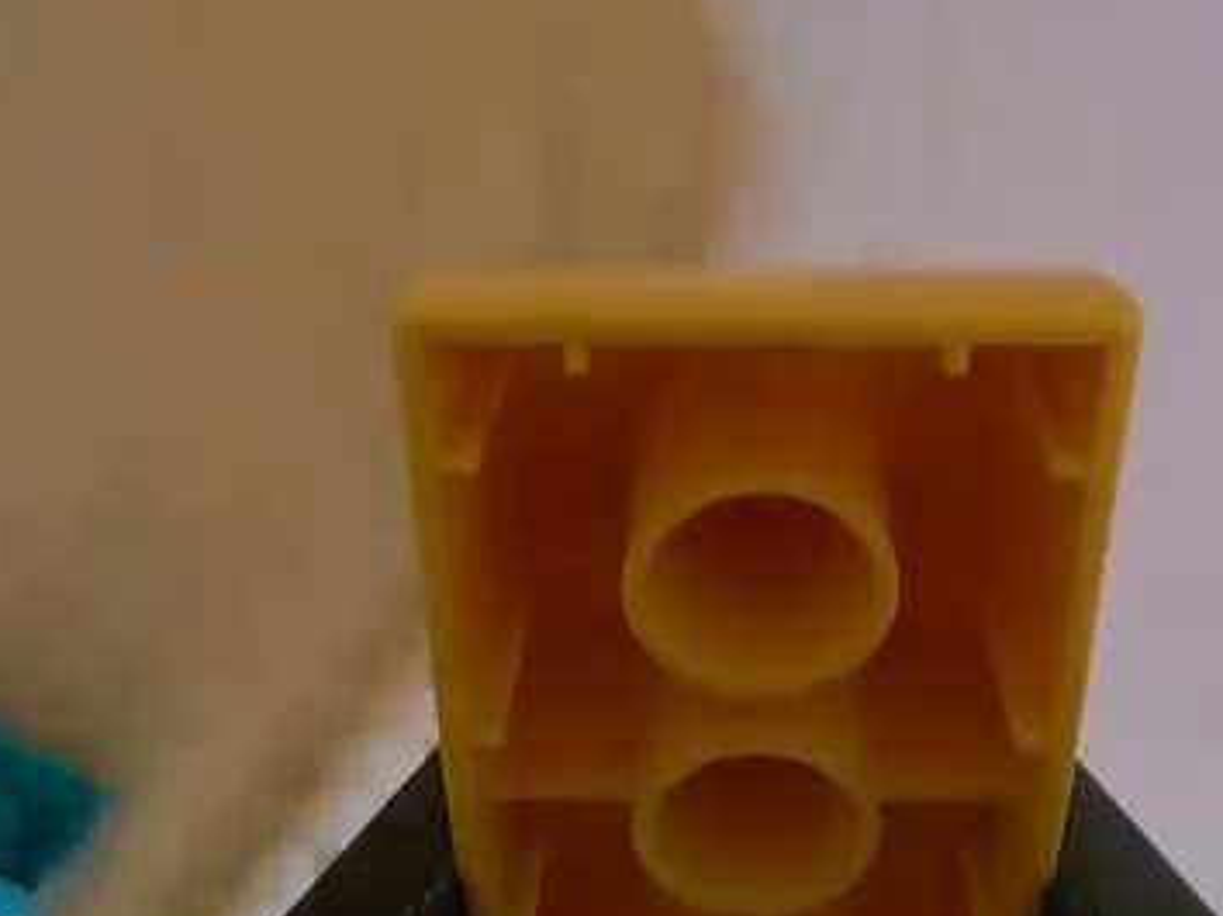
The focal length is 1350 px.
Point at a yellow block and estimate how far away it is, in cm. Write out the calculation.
Pixel: (761, 693)
Edge pixels: (440, 698), (1083, 698)
Apparent size = 1083 - 440 = 643 px
Physical size ≈ 3.0 cm
Distance = focal length · physical size / apparent size = 1350 · 3.0 / 643 = 6.3 cm
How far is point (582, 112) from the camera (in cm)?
16.6
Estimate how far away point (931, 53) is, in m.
0.173
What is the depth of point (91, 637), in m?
0.161
